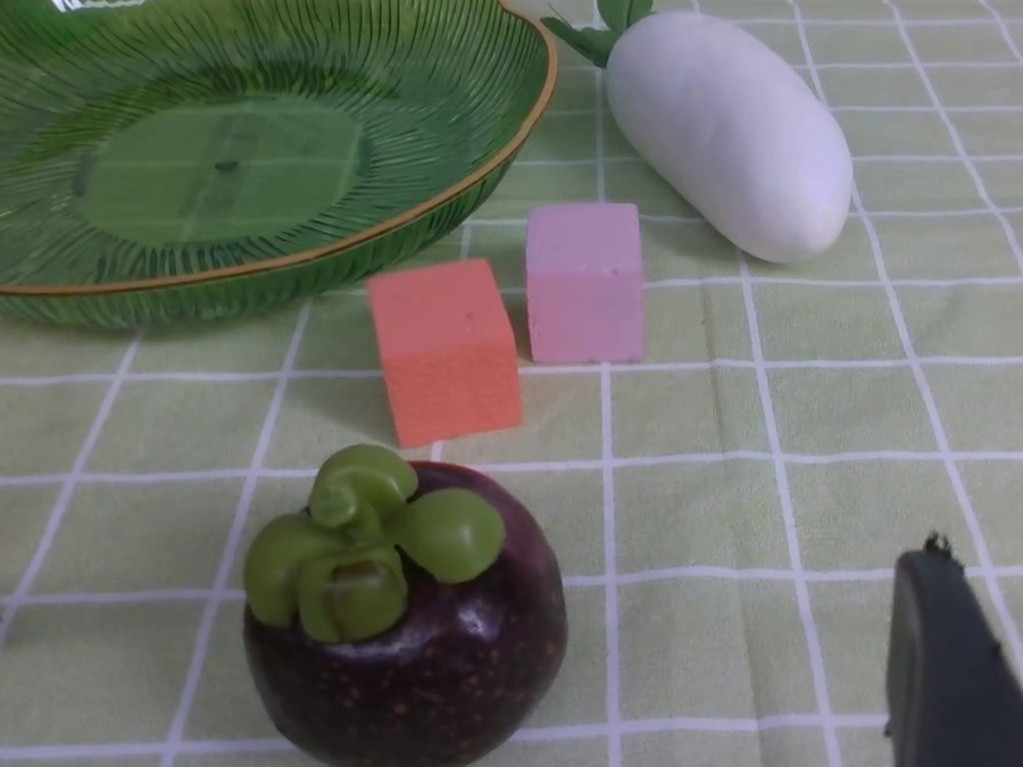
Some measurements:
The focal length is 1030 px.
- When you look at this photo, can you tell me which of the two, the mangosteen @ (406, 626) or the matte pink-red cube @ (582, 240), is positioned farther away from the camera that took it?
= matte pink-red cube
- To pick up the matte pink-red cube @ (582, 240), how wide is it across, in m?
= 0.033
